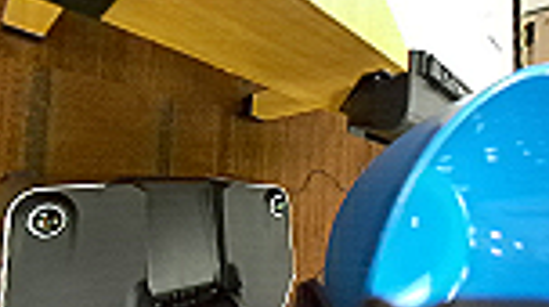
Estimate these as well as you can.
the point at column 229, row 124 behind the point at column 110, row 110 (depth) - 26.4 centimetres
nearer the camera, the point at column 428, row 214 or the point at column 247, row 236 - The point at column 428, row 214
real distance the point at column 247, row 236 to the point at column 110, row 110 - 50.3 centimetres
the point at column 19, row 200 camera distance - 52.2 centimetres
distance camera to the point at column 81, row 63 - 83.7 centimetres
